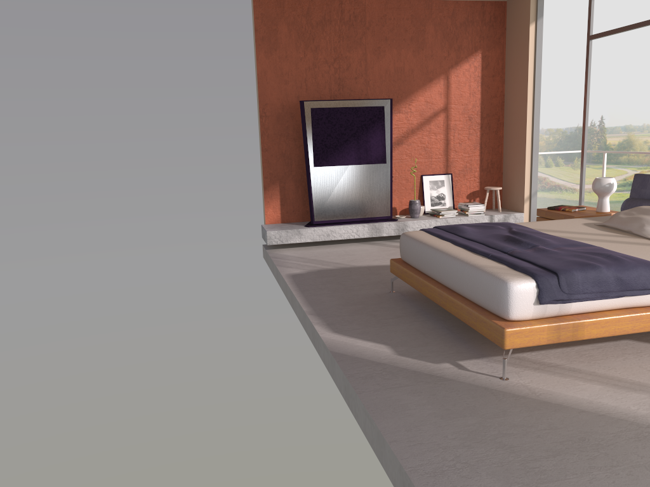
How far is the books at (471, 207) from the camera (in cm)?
776.2
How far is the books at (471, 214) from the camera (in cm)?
778.1
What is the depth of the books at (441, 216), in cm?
772.0
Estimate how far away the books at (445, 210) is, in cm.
771.0
